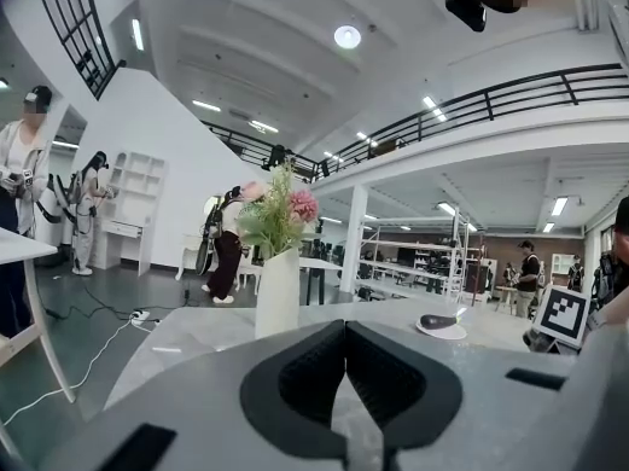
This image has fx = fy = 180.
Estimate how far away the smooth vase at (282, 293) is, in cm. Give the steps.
Actual size ~ 6.4 cm
Endpoints: (258, 292), (298, 295)
Apparent size = sqrt((298 - 258)**2 + (295 - 292)**2) = 40 px
Depth = focal length * actual size / apparent size = 180 * 6.4 / 40 = 28.8 cm
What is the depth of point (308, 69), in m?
4.35
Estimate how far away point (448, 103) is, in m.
2.51
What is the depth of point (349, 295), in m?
3.51
